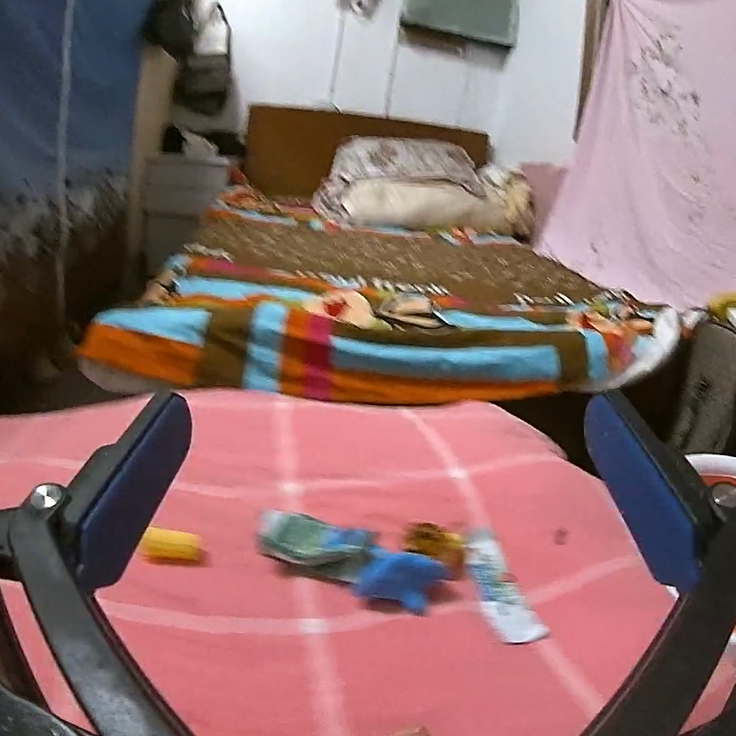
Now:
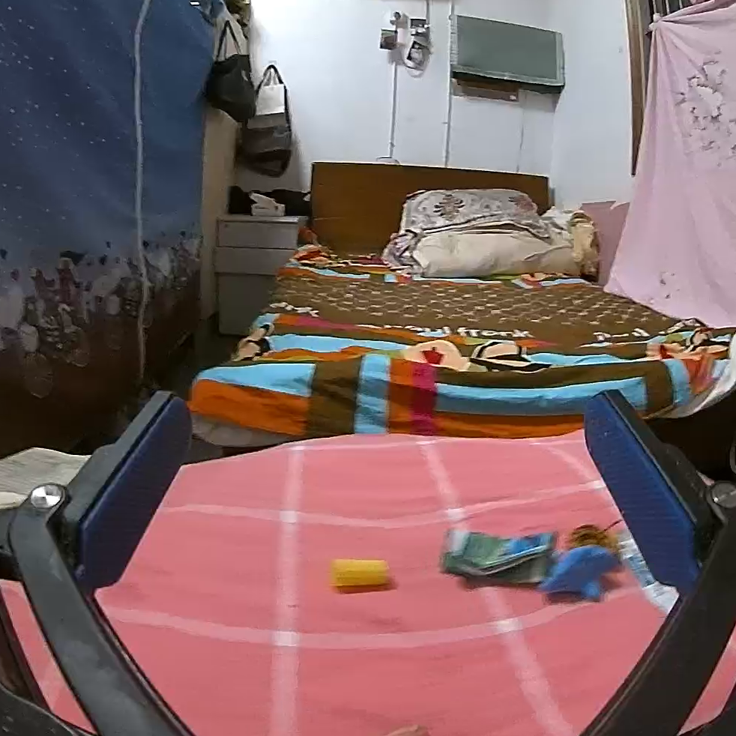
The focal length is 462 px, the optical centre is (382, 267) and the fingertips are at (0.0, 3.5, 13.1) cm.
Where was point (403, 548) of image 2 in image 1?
[228, 521]
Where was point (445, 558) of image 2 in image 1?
[259, 541]
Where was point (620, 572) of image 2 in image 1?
[460, 581]
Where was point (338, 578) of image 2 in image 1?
[148, 548]
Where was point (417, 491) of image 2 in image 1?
[258, 459]
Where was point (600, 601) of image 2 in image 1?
[425, 615]
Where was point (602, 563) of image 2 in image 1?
[421, 573]
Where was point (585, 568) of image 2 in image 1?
[399, 578]
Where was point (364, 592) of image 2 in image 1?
[173, 566]
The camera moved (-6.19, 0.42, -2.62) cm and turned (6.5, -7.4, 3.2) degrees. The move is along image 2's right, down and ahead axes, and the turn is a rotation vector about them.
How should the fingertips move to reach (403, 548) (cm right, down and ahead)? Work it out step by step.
Match in image 1: (228, 521)
Lens distortion: too large to triangulate
Estimated depth ~ 23.5 cm
Right of the camera ~ 1.2 cm
Down from the camera ~ 16.5 cm
From the fingertips = (right, down, depth) - fingertips = (1.2, 16.5, 23.5) - (0.0, 3.5, 13.1) = (1.2, 13.0, 10.4) cm
Between the fingers? no
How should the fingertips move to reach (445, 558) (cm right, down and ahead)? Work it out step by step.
Match in image 1: (259, 541)
Lens distortion: too large to triangulate
Estimated depth ~ 20.8 cm
Right of the camera ~ 3.3 cm
Down from the camera ~ 15.4 cm
From the fingertips = (right, down, depth) - fingertips = (3.3, 15.4, 20.8) - (0.0, 3.5, 13.1) = (3.3, 11.9, 7.7) cm
Between the fingers? no
